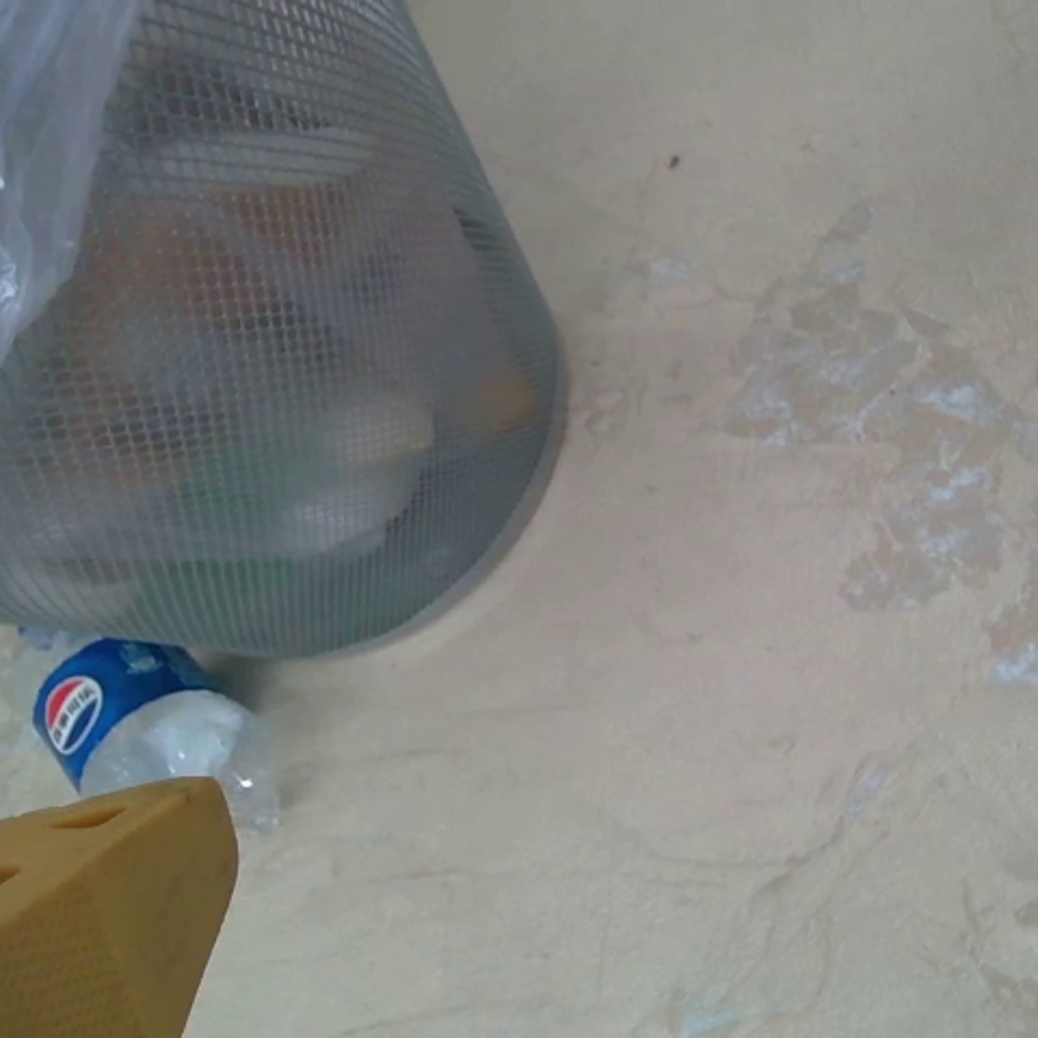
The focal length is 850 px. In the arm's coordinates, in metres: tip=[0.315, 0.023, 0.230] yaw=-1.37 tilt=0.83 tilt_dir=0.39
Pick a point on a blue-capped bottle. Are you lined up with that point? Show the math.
Blue-capped bottle: at (126, 714)
Spot straight below the gripper: (785, 817)
Offset right in the image ≈ -0.222 m
Offset up in the image ≈ 0.032 m
Image right, in the arm's axes = (cos(yaw), sin(yaw)) = (cos(-1.37), sin(-1.37)) = (0.199, -0.980)
Image up, in the arm's axes = (-sin(yaw), cos(yaw)) = (0.980, 0.199)
Move = offset right × image right + offset up × image up = -0.222 × (0.199, -0.980) + 0.032 × (0.980, 0.199) = (-0.013, 0.224) m
Goal = tip + move = (0.315, 0.023) + (-0.013, 0.224) = (0.302, 0.247) m
Length of the move = √((-0.013)² + 0.224²) = 0.224 m
Lined up (within 0.02 m)? 0.224 ≥ 0.02, so no
